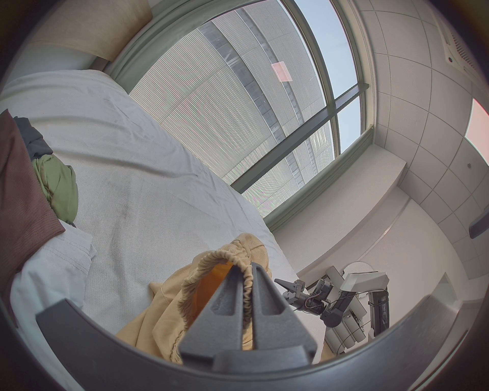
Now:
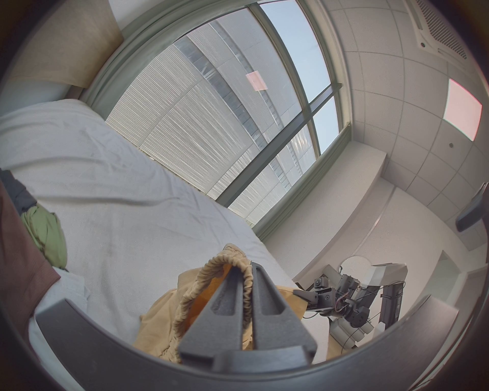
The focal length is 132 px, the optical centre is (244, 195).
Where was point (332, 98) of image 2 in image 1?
[358, 98]
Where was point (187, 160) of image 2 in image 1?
[205, 144]
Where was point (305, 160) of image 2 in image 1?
[322, 158]
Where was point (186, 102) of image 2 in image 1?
[209, 87]
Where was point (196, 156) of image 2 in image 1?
[214, 141]
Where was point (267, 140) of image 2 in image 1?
[285, 134]
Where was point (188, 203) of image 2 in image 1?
[204, 183]
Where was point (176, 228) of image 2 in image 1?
[193, 204]
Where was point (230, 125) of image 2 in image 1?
[251, 113]
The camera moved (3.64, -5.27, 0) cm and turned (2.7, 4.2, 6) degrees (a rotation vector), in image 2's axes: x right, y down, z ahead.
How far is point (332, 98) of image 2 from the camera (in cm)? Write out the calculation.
Match in image 1: (358, 98)
Lens distortion: too large to triangulate
Depth ≈ 157.7 cm
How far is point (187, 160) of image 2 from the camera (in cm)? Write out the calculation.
Match in image 1: (205, 144)
Lens distortion: small
Corrected for the turn = (205, 144) rotated by (-2.7, -4.2, -6) degrees = (190, 155)
Parallax in y = 155 - 160 = -5 px, too small to triangulate
Depth ≈ 110.0 cm
